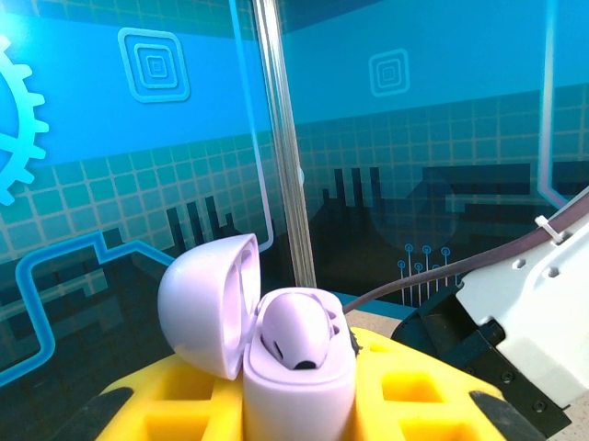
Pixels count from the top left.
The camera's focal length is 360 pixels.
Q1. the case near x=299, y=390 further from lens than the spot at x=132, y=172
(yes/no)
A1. No

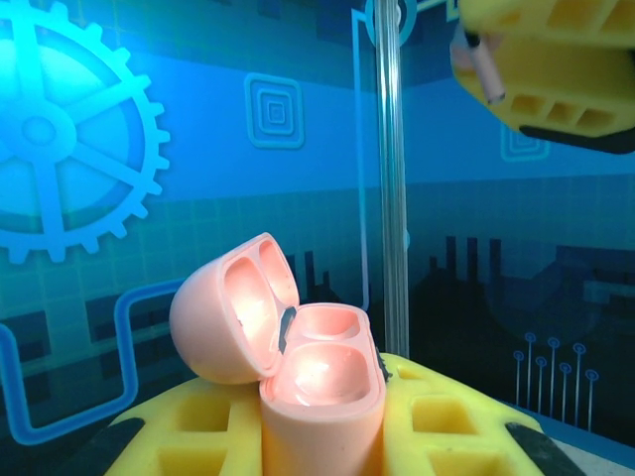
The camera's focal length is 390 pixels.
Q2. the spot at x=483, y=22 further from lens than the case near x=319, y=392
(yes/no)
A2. Yes

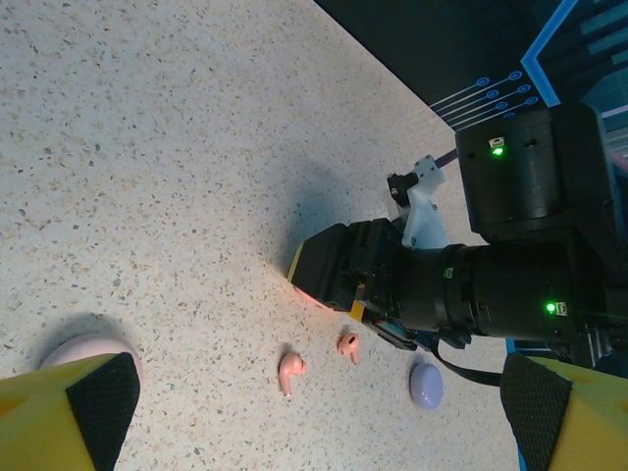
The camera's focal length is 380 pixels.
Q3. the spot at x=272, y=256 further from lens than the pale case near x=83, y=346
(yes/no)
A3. Yes

